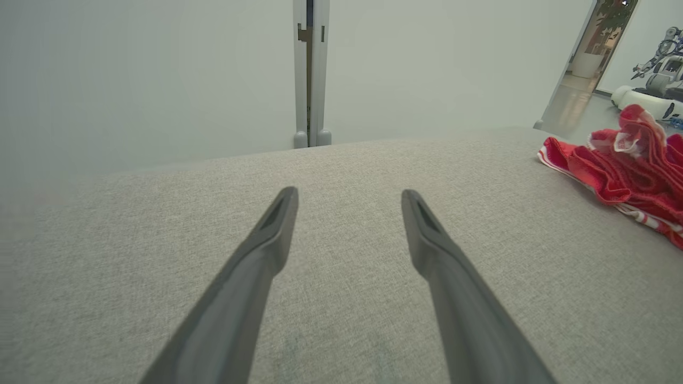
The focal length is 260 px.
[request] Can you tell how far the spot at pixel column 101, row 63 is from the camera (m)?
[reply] Its depth is about 0.479 meters.
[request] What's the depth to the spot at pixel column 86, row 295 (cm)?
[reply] Maybe 14.8 centimeters.
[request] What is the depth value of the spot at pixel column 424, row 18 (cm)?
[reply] Its depth is about 69.5 centimeters.
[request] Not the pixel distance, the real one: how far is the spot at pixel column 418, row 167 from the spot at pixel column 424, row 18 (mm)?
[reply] I get 584 millimeters.
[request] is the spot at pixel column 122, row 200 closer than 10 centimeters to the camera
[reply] no
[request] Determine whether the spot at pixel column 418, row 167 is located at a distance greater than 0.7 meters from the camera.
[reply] no
